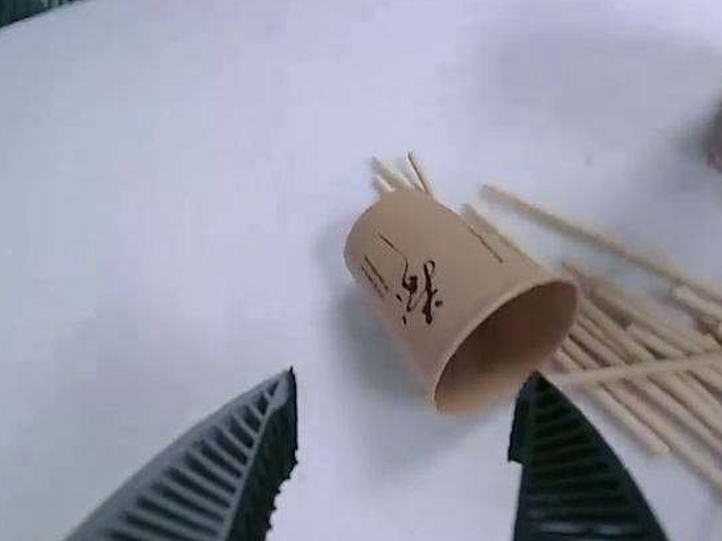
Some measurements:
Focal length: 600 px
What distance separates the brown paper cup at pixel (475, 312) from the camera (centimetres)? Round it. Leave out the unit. 20
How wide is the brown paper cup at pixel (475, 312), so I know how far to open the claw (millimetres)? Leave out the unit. 59
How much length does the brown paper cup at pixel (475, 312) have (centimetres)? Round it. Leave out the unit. 10
